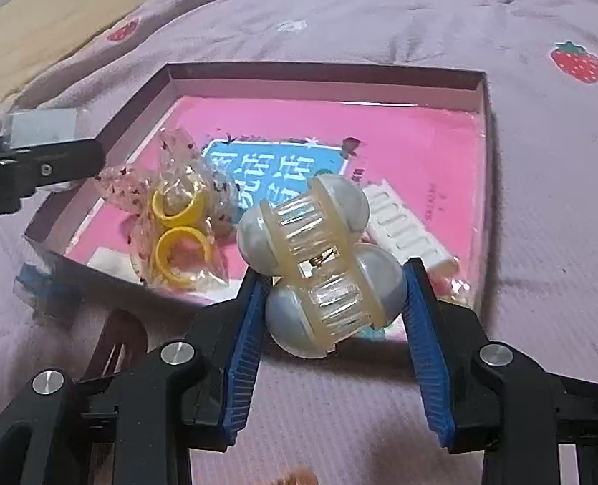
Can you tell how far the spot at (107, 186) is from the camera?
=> 30 cm
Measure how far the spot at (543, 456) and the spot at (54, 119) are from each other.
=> 25 cm
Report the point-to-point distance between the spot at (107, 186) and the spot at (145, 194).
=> 3 cm
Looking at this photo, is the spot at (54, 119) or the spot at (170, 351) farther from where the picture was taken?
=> the spot at (54, 119)
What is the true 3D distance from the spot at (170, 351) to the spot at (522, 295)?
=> 21 cm
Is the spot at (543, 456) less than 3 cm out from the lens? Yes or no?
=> no
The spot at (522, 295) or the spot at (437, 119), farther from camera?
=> the spot at (437, 119)
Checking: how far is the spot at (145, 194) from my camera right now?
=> 30 cm
